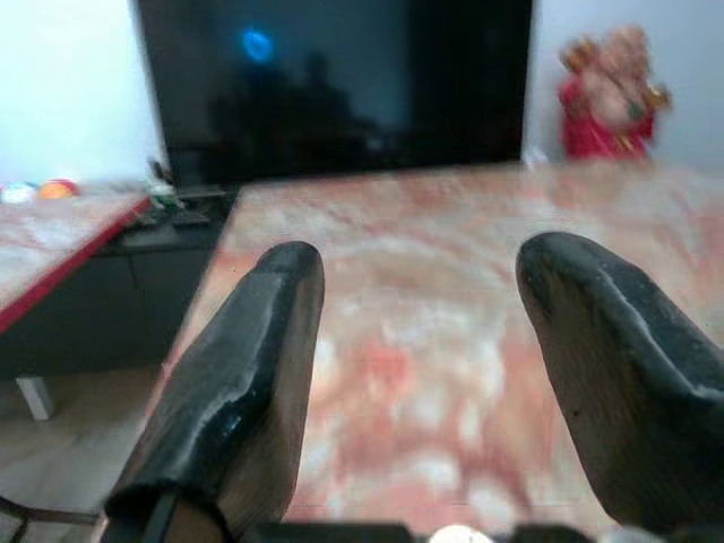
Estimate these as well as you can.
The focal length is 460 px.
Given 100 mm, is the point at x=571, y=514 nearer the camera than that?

No

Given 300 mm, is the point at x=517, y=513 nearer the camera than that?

Yes

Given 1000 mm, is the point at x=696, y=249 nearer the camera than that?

Yes

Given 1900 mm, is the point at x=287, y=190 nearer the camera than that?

Yes

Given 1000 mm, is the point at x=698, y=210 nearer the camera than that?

Yes

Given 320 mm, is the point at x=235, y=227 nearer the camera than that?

No

